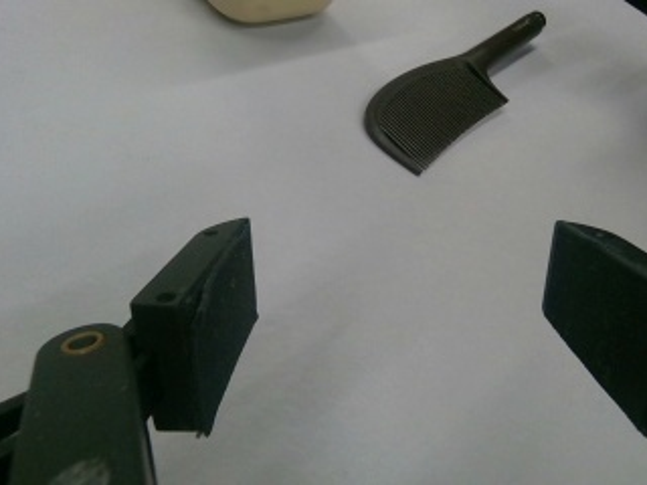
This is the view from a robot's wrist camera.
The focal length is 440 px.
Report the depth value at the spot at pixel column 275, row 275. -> About 0.173 m
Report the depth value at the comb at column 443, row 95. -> About 0.261 m
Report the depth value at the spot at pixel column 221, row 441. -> About 0.137 m
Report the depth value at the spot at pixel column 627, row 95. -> About 0.340 m
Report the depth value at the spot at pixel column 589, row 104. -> About 0.316 m
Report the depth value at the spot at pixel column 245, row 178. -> About 0.195 m
